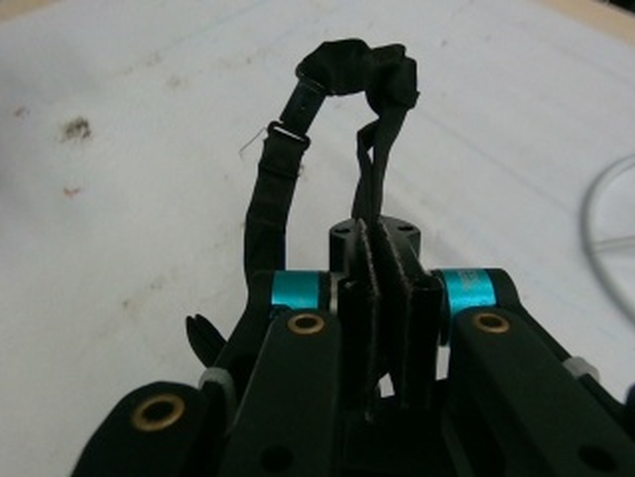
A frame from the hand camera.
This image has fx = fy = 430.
how far away is the spot at column 320, row 213 from the camera in this shot
The spot at column 320, row 213 has a depth from the camera of 23.6 centimetres.
Distance, the spot at column 94, row 388 to the spot at column 124, row 342?
Measured point to point, the spot at column 94, row 388 and the spot at column 124, row 342 are 2.2 centimetres apart.
If I'm looking through this camera, how far away is the spot at column 124, row 342?
The range from the camera to the spot at column 124, row 342 is 20.3 centimetres.
At what distance from the camera does the spot at column 118, row 32 appear?
By my estimate, the spot at column 118, row 32 is 35.1 centimetres from the camera.
Which of the spot at column 276, row 408 and the spot at column 243, row 138 is at the front, depth-wise?
Looking at the spot at column 276, row 408 and the spot at column 243, row 138, the camera sits closer to the spot at column 276, row 408.
Give me the depth of the spot at column 100, row 334.
The depth of the spot at column 100, row 334 is 20.6 centimetres.
